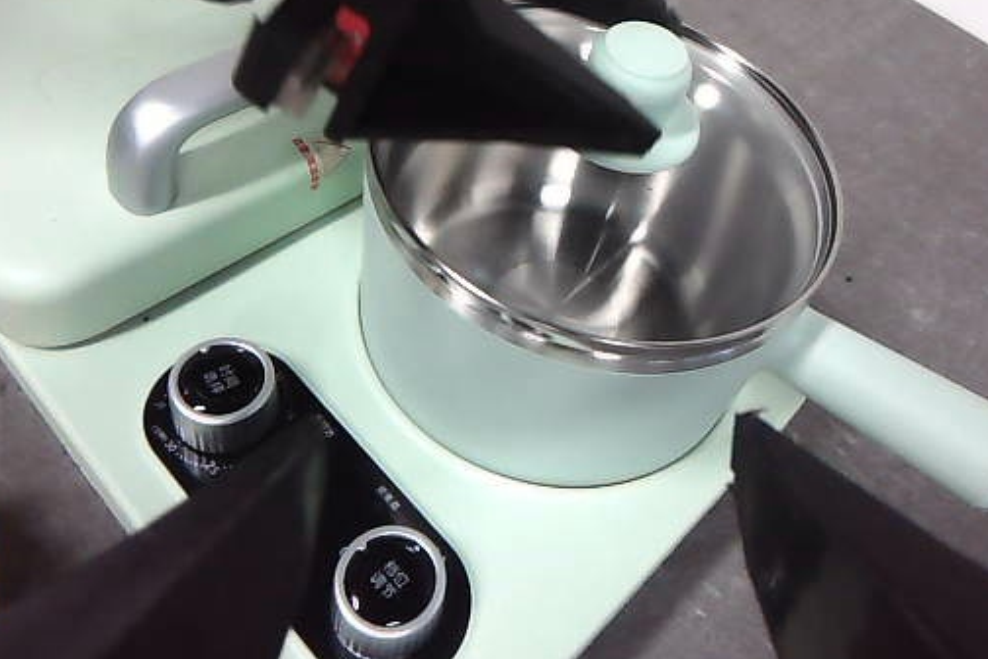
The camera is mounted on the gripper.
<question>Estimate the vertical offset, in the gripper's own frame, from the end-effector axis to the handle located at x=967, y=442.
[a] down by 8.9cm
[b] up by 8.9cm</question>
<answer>a</answer>
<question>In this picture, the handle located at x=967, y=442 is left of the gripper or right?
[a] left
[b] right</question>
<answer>b</answer>
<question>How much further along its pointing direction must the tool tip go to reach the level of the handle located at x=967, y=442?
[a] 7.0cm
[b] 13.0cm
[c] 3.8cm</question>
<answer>b</answer>
